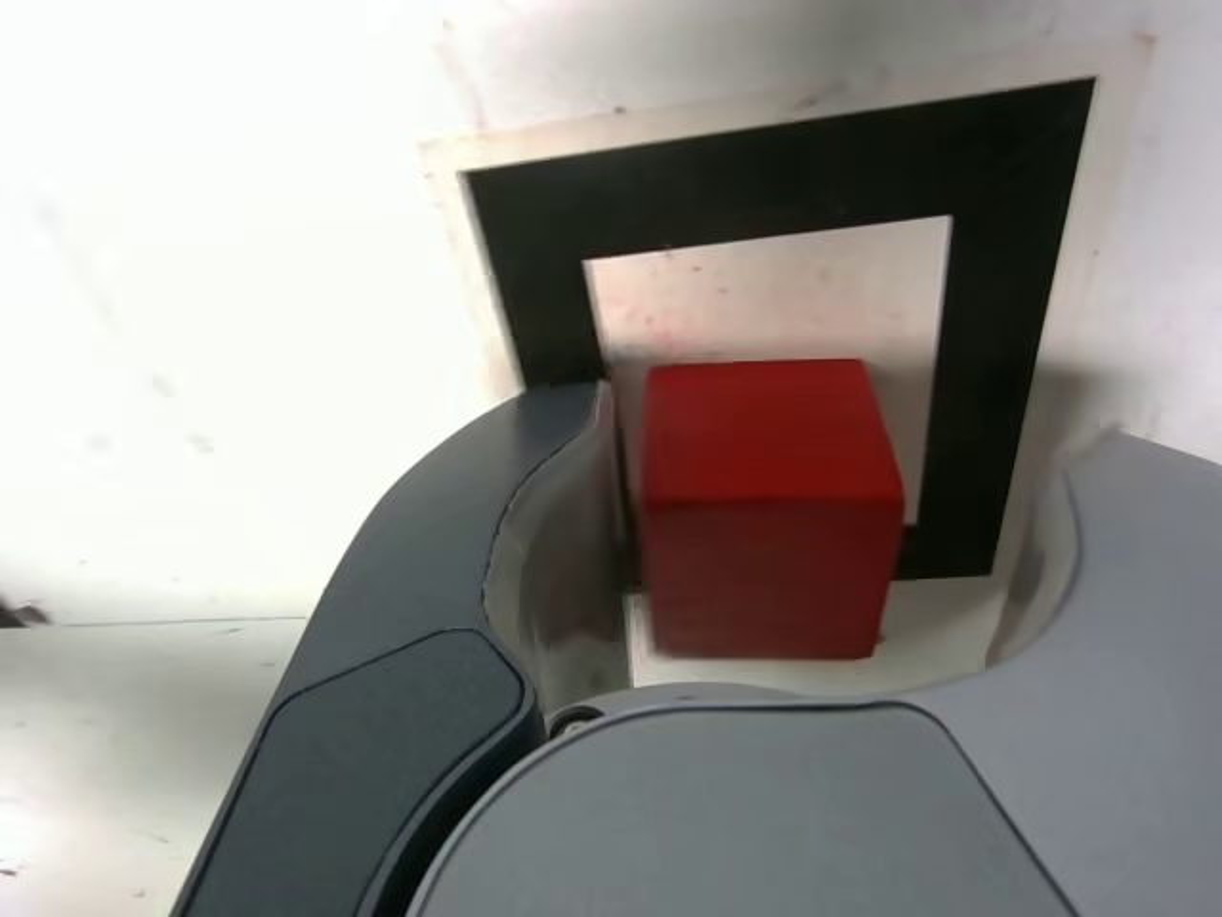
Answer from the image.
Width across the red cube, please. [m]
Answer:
Approx. 0.039 m
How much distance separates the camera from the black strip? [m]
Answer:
Approx. 0.116 m
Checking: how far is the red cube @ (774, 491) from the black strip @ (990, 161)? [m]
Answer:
Approx. 0.063 m
